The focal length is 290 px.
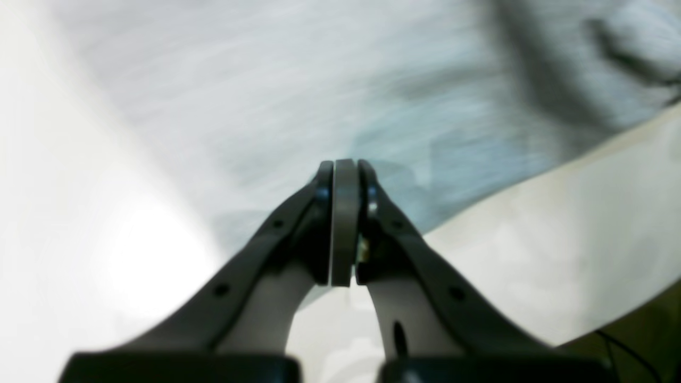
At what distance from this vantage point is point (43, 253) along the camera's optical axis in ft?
0.480

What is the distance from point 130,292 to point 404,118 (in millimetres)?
172

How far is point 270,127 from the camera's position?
0.474 feet

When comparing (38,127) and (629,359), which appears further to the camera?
(629,359)

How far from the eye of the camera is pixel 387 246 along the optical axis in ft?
0.275

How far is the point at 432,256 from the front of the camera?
0.244 feet

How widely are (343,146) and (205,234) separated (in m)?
0.086

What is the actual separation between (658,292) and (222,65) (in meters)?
0.290

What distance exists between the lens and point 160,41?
0.437 ft

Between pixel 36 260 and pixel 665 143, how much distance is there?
349 mm

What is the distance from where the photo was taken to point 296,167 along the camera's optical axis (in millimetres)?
149

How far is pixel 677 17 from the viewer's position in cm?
14.1

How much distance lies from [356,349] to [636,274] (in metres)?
0.179

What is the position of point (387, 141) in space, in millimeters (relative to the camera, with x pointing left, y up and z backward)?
(-21, 27, -150)

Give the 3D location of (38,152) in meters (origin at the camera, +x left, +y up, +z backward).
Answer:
(0.149, 0.020, -0.137)

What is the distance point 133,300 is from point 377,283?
5.56 inches

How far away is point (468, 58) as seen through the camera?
0.145m

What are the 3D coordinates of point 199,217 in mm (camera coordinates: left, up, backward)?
(76, -12, -150)

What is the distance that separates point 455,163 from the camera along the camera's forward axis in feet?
0.506

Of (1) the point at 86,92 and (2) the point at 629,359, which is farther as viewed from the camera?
(2) the point at 629,359
